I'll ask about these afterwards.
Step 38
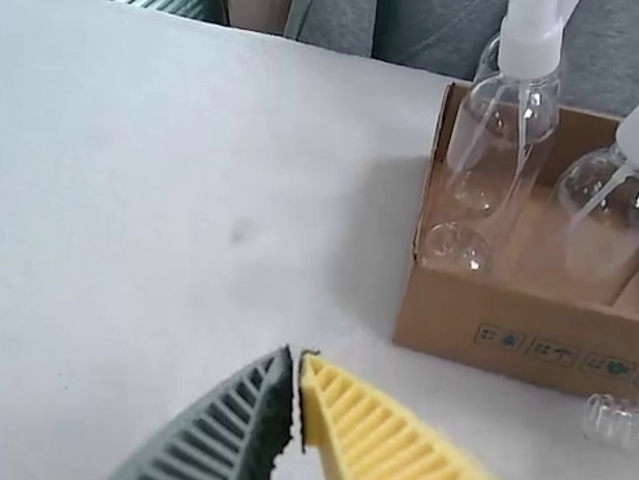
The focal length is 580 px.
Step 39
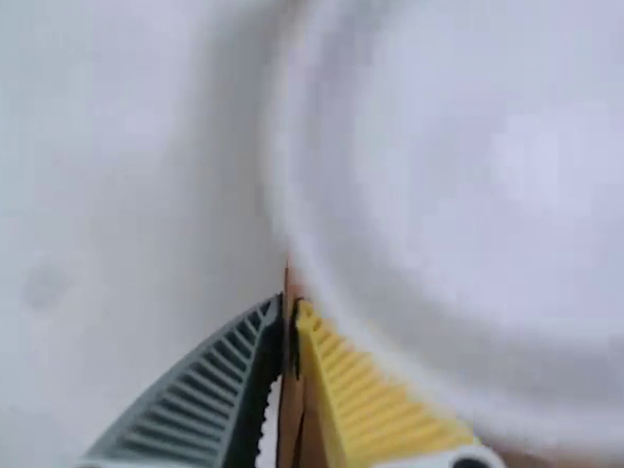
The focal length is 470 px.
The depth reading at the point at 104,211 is 168 mm.
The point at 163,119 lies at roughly 171 mm from the camera.
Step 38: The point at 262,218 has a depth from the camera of 320 mm.
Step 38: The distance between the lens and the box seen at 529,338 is 235 mm.
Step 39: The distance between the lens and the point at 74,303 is 165 mm.
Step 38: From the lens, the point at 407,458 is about 94 mm away.
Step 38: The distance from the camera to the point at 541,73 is 222 mm.
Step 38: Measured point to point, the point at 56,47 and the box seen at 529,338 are 382 mm apart.
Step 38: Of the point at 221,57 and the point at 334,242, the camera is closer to the point at 334,242.
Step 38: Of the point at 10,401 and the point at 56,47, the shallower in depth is the point at 10,401.
